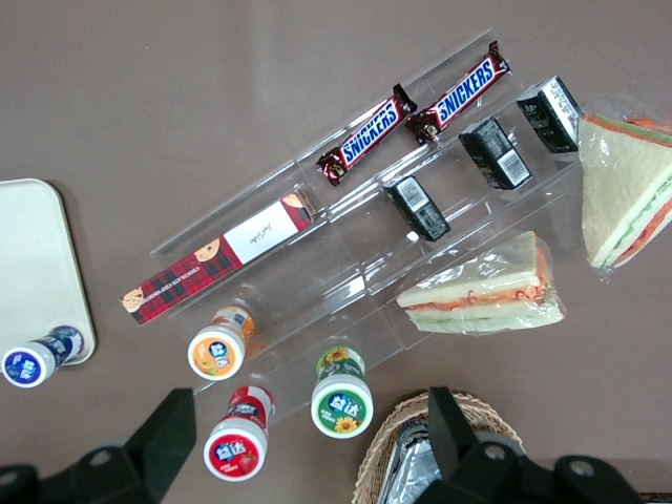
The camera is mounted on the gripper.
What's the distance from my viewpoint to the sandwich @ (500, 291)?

Approximately 13.0 in.

